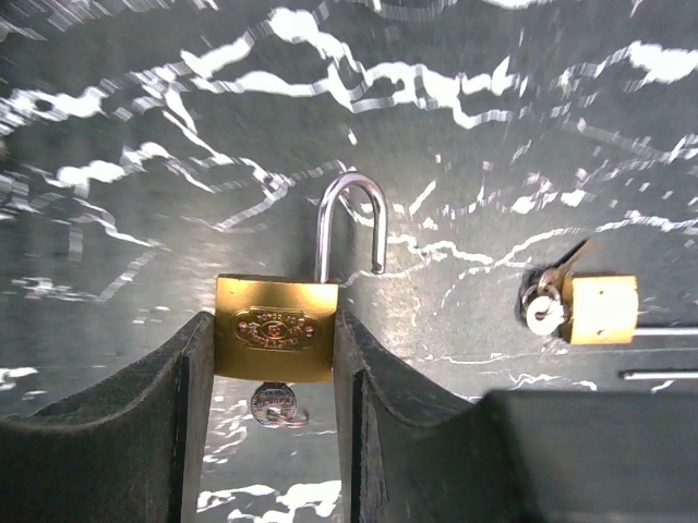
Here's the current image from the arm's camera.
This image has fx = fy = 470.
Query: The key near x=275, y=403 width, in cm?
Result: 1.6 centimeters
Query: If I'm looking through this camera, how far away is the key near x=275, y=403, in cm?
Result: 15.2 centimeters
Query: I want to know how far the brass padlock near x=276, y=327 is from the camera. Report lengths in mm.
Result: 141 millimeters
